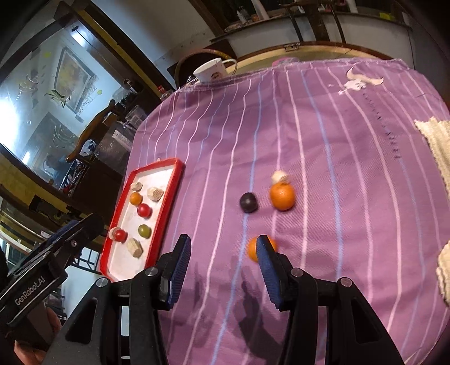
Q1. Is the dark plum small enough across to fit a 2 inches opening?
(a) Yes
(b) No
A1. (a) Yes

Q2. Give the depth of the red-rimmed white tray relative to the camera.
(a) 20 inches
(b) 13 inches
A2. (b) 13 inches

